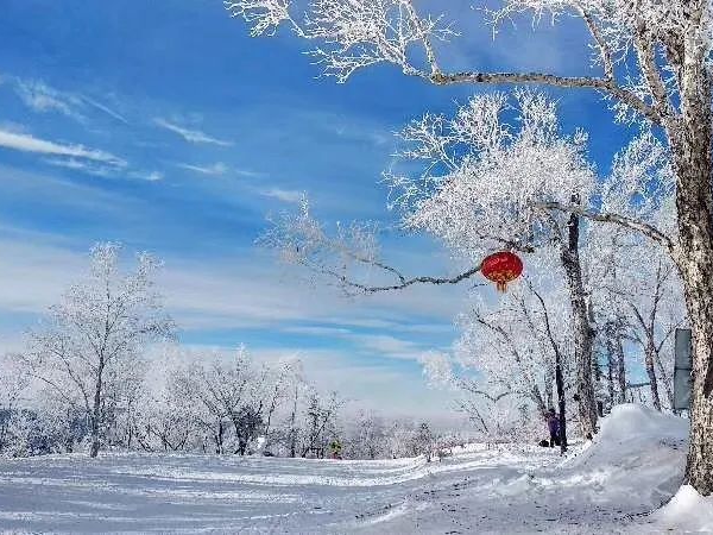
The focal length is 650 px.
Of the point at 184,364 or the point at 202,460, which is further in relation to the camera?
the point at 184,364

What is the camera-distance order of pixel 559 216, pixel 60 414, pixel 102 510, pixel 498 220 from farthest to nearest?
1. pixel 60 414
2. pixel 559 216
3. pixel 498 220
4. pixel 102 510

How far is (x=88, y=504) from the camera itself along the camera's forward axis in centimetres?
1227

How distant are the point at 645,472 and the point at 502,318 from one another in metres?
16.0

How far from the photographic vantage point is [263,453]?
1881 inches

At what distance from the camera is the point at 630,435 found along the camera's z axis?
10849 millimetres

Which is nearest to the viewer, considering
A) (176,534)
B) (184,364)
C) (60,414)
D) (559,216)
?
(176,534)

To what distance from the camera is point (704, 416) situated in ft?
23.0

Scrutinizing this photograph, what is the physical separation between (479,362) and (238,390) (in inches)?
839

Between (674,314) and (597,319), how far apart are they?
6709 mm

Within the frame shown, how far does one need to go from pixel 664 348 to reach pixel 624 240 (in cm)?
1876

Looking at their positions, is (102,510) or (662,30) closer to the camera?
(662,30)

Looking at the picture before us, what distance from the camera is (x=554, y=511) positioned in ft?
26.6

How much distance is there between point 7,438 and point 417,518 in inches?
2025

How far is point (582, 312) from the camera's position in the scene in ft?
53.2

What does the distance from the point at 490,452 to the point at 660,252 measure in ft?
34.7

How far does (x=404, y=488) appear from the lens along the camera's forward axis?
14.1 metres

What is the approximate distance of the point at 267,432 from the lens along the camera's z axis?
157 feet

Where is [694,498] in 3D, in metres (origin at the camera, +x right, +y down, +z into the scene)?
(3.52, 2.41, 6.91)

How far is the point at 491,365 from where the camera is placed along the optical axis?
2994 cm

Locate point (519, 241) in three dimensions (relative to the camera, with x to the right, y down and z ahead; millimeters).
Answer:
(3286, -515, 13258)

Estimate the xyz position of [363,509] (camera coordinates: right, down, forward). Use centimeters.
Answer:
(10, 392, 1059)

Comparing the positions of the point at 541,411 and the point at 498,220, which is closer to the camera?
the point at 498,220
